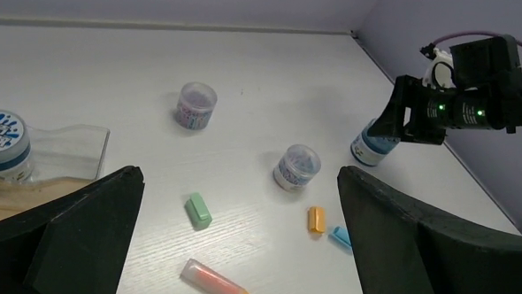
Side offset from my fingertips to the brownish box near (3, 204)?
0.26 m to the left

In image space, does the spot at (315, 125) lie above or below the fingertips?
above

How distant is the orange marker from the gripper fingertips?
0.31 m

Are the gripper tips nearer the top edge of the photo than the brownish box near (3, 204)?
yes

